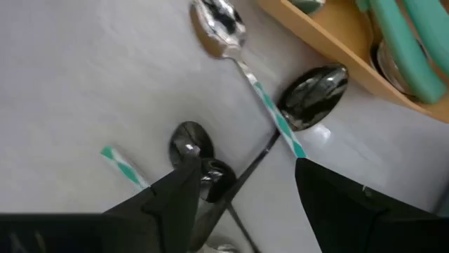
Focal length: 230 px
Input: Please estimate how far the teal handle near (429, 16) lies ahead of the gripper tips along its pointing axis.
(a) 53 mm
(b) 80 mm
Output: b
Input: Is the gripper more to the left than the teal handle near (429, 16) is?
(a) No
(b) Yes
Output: b
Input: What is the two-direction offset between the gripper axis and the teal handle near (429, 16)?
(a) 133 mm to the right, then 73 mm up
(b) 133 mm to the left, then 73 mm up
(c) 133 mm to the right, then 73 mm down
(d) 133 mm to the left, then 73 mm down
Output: a
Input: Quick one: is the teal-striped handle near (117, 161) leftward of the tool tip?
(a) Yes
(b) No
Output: a
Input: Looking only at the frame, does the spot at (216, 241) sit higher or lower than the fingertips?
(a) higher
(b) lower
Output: b
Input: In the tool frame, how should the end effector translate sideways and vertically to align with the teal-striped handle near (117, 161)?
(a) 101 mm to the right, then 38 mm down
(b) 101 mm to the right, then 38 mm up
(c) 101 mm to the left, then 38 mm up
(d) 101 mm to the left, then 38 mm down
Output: d
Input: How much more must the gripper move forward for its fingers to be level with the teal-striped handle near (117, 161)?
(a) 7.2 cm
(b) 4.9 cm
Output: a
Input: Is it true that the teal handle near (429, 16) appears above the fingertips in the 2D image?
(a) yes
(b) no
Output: a
